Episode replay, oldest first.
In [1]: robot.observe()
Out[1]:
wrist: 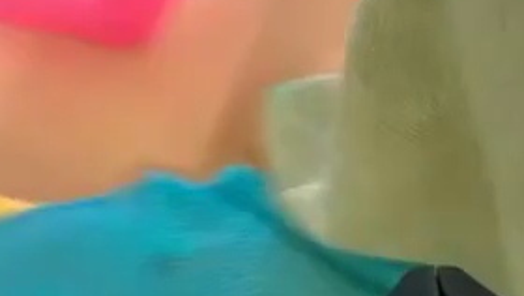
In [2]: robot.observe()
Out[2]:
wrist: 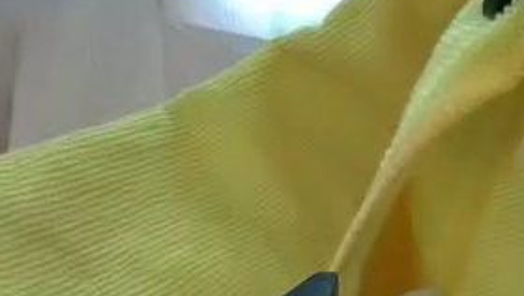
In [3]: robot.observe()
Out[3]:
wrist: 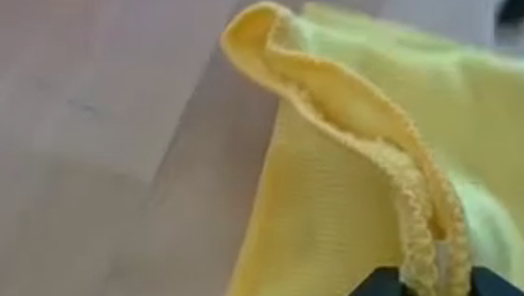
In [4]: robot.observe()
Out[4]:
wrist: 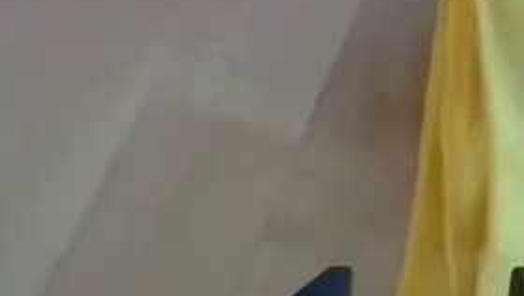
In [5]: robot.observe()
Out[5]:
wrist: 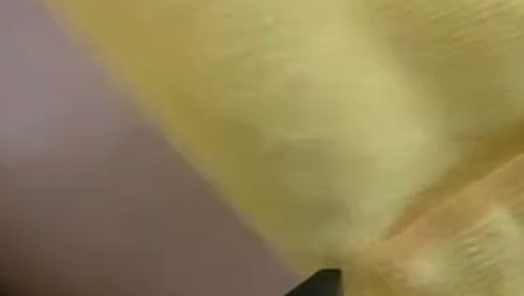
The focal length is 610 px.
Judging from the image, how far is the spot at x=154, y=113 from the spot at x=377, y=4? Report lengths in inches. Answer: about 2 inches
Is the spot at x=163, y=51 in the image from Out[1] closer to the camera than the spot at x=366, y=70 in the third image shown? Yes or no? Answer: no
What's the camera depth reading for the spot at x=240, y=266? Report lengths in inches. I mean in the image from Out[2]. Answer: about 7 inches
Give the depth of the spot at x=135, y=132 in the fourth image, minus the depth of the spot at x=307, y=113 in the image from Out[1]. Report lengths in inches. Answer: -8 inches
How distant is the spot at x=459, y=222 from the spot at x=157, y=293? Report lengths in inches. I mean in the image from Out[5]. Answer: about 3 inches
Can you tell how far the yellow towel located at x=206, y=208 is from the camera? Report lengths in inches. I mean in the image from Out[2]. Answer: about 8 inches
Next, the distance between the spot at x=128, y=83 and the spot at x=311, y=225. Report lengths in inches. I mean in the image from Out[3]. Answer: about 3 inches
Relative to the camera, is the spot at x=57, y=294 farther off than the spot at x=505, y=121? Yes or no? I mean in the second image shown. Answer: yes
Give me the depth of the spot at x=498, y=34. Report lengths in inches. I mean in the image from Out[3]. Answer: about 9 inches
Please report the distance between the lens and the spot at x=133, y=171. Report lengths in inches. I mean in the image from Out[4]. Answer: about 7 inches
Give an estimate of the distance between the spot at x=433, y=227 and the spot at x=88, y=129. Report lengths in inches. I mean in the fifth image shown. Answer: about 3 inches
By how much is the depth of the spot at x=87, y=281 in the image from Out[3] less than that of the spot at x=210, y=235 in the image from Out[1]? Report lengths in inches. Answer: 7 inches
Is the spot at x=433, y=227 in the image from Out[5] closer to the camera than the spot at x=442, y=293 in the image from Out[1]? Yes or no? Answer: no
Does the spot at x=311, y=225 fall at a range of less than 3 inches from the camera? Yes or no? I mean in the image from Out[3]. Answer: no
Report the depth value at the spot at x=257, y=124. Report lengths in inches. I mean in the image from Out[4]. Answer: about 7 inches
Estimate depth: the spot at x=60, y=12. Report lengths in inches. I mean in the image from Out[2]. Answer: about 9 inches
